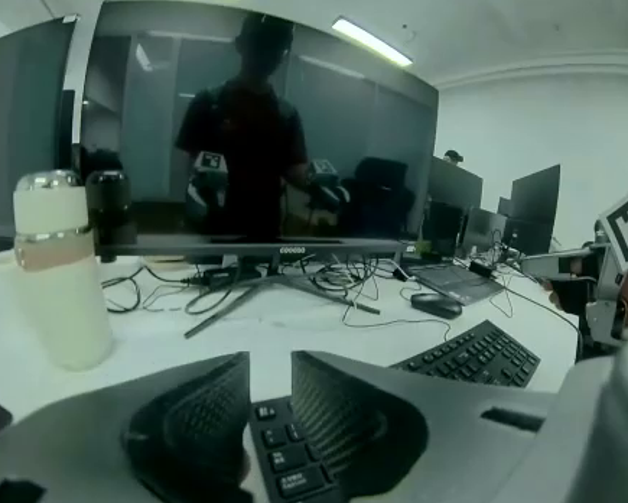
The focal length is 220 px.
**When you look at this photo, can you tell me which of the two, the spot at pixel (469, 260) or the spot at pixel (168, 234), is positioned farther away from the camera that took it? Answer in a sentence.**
Seen from the camera, of the spot at pixel (469, 260) and the spot at pixel (168, 234) the further one is the spot at pixel (469, 260).

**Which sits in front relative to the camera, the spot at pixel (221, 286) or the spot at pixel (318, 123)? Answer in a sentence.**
Of the spot at pixel (221, 286) and the spot at pixel (318, 123), the lower depth value goes to the spot at pixel (318, 123).

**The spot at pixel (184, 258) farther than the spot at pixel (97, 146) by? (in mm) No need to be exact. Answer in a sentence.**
With the spot at pixel (97, 146) set to zero depth, the spot at pixel (184, 258) sits at 300 millimetres.

